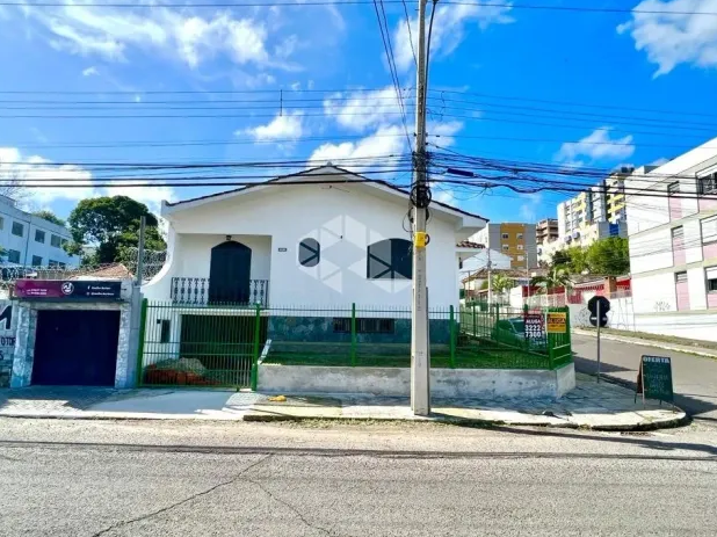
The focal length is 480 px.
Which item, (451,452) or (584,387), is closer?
(451,452)

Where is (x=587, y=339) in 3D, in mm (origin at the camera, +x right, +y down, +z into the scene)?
(14341, 4407, 30110)

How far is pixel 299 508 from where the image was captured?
15.5ft

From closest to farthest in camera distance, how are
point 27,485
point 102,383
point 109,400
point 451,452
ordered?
point 27,485 → point 451,452 → point 109,400 → point 102,383

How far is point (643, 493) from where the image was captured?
544 centimetres

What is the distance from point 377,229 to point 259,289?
456 cm

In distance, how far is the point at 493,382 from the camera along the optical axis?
1154 cm

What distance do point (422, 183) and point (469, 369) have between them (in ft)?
15.1

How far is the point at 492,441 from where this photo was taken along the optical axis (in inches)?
316

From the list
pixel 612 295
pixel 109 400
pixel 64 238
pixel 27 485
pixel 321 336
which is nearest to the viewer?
pixel 27 485

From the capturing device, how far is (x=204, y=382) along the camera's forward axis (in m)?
12.4

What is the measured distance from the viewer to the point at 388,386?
11.6 metres

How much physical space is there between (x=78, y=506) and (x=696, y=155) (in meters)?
33.3

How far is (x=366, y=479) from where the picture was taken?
5.74 m

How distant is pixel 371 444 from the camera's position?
7561 millimetres

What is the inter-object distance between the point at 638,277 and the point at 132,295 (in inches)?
1263

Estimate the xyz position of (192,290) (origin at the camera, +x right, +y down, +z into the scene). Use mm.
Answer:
(-5614, 729, 16018)

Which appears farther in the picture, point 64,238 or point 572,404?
point 64,238

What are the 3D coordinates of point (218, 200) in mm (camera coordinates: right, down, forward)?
(-4692, -2305, 15852)

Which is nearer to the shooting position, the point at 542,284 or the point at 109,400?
the point at 109,400

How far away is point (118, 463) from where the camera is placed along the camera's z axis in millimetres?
6127

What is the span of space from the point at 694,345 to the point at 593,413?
19779mm

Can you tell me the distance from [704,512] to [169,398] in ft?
32.5
